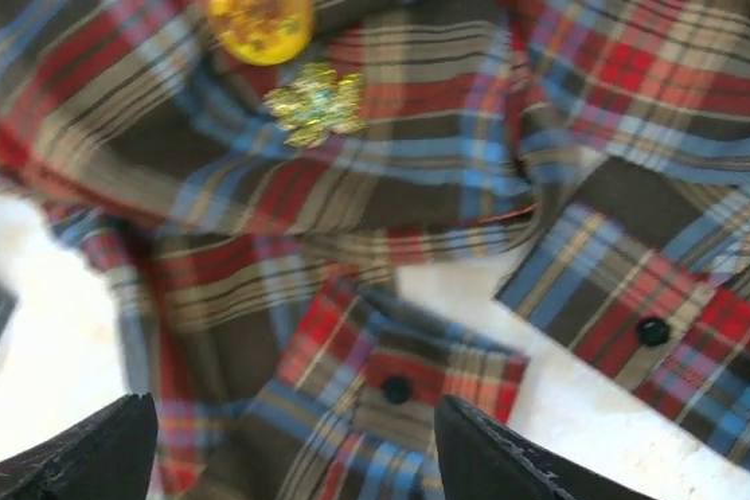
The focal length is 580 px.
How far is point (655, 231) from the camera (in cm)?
23.7
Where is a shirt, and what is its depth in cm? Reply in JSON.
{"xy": [247, 207], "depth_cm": 25.0}
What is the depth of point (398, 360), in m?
0.262
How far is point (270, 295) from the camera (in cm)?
29.3
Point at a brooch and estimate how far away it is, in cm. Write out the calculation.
Location: (315, 106)
Endpoints: (276, 118), (360, 87)
Size in pixels = sqrt((360 - 276)^2 + (118 - 87)^2) = 90 px
True size: about 4.2 cm
Depth = focal length * true size / size in pixels = 580 * 4.2 / 90 = 27.1 cm
